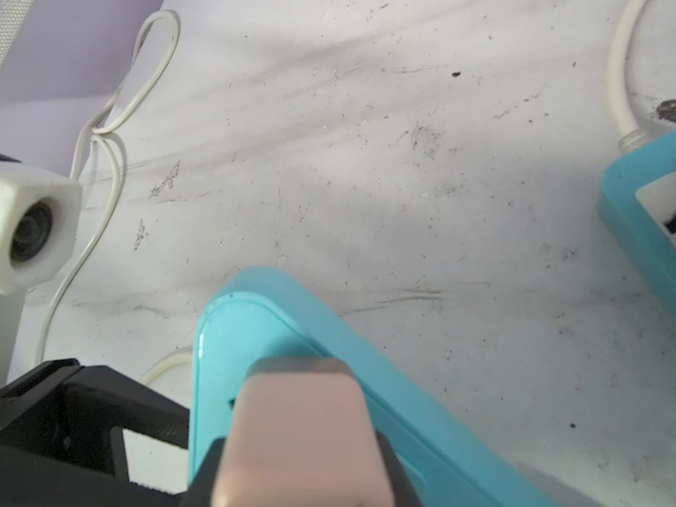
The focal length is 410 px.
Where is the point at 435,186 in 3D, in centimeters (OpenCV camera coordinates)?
(5.5, -3.8, 24.6)

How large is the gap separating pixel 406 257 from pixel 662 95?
13.7cm

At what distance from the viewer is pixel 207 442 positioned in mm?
112

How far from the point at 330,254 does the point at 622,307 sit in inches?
5.89

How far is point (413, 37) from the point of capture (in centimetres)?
27.7

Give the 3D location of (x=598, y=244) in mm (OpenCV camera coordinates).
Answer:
(117, -5, 202)

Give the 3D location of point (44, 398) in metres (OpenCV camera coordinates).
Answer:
(-0.098, 0.045, 0.132)

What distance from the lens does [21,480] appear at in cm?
10.0

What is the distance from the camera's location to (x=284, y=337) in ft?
0.345

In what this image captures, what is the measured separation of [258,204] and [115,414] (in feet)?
0.633

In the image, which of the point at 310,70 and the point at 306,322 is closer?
the point at 306,322

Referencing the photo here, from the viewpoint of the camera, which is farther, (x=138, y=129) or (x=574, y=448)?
(x=138, y=129)

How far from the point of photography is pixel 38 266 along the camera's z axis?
0.118 metres

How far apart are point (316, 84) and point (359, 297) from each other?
0.527 ft

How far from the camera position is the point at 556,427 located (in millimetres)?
195

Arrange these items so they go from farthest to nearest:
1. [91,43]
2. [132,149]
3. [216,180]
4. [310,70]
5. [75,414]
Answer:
1. [91,43]
2. [132,149]
3. [216,180]
4. [310,70]
5. [75,414]

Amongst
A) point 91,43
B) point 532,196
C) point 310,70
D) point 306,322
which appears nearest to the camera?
point 306,322

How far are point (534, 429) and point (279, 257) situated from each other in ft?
0.565

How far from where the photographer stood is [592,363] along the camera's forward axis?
0.194 metres

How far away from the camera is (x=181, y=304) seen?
329 mm

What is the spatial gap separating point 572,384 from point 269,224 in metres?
0.200

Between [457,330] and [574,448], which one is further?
[457,330]

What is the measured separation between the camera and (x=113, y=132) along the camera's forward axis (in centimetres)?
45.7
